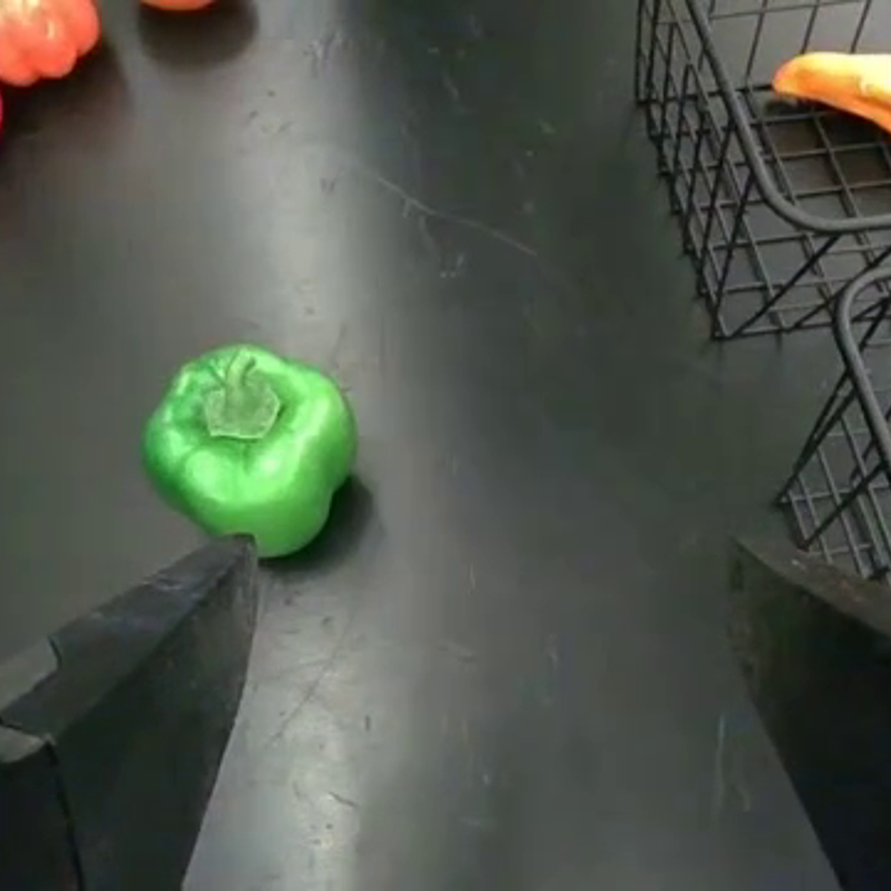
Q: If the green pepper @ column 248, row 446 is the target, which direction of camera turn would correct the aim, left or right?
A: left
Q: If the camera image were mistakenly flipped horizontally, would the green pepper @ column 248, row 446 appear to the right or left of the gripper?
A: right
